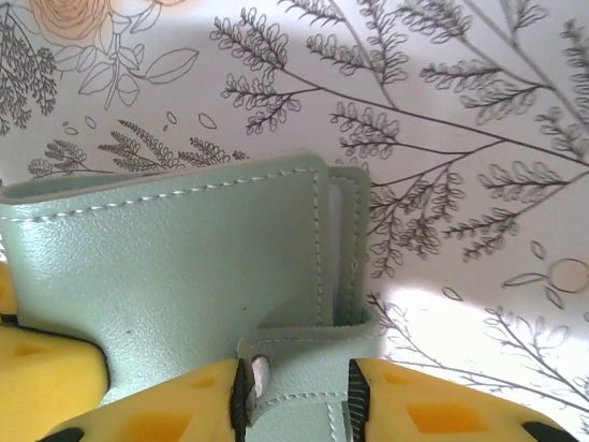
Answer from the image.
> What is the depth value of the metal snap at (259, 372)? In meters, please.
Depth: 0.091 m.
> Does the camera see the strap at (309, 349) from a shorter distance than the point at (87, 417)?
No.
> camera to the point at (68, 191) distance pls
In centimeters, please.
About 8.7 cm.
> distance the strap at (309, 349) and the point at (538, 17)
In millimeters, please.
About 90 mm.
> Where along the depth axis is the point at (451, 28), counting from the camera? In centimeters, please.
The camera is 9.9 cm from the point at (451, 28).
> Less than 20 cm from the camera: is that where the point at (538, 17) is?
Yes.
